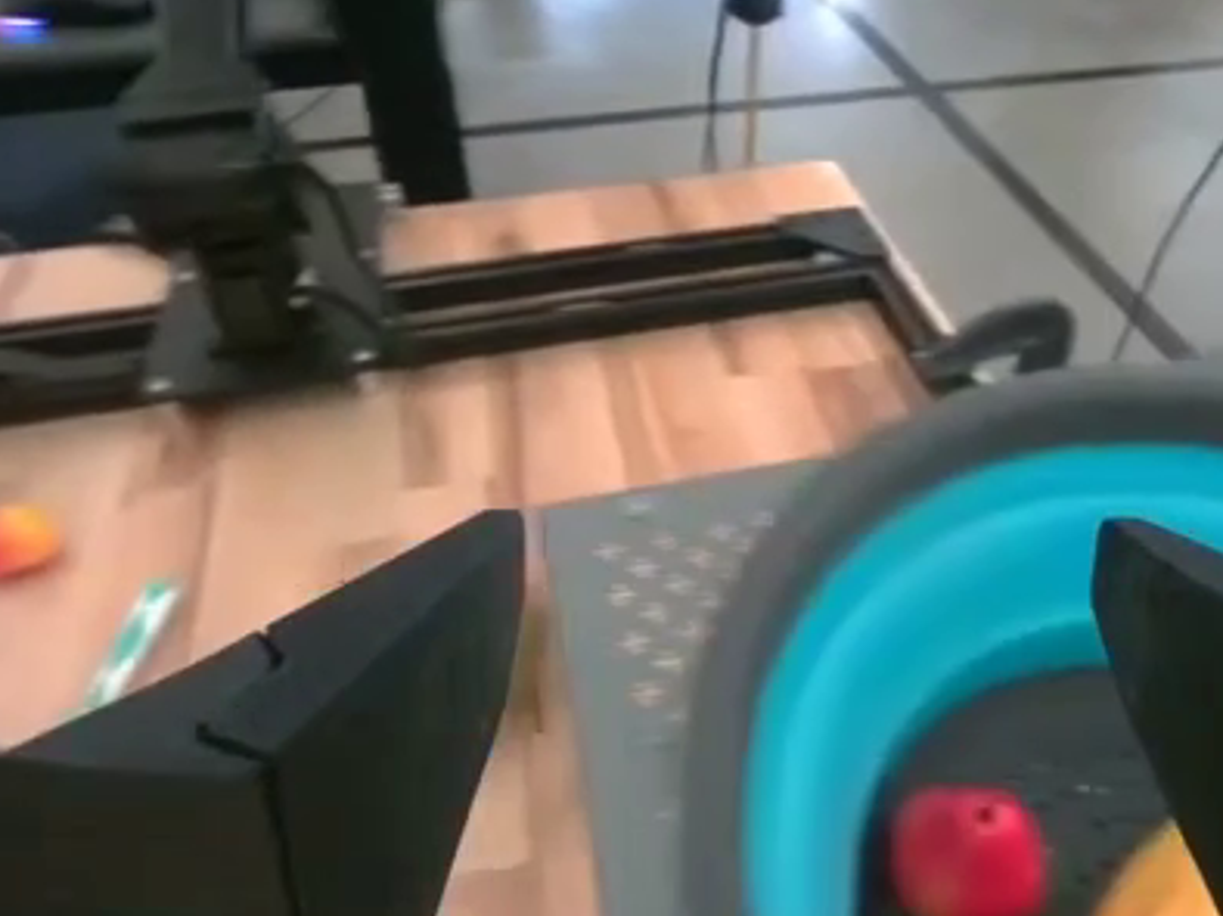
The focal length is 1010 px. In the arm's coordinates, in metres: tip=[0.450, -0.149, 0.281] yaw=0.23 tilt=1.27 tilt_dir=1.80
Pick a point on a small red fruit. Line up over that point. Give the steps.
Small red fruit: pixel (963, 843)
Where the gripper would land: (791, 869)
Error right in the picture: about 0.037 m
Error up in the picture: about 0.025 m
Picture right, in the arm's axes = (cos(yaw), sin(yaw)) = (cos(0.23), sin(0.23)) = (0.974, 0.228)
Picture up, in the arm's axes = (-sin(yaw), cos(yaw)) = (-0.228, 0.974)
Move = error right * picture right + error up * picture up = 0.037 * (0.974, 0.228) + 0.025 * (-0.228, 0.974) = (0.030, 0.033) m
New position = tip + move = (0.450, -0.149) + (0.030, 0.033) = (0.480, -0.116) m
Distance to move = sqrt(0.030^2 + 0.033^2) = 0.045 m
Lined up already (within 0.02 m)? 0.045 >= 0.02, so no
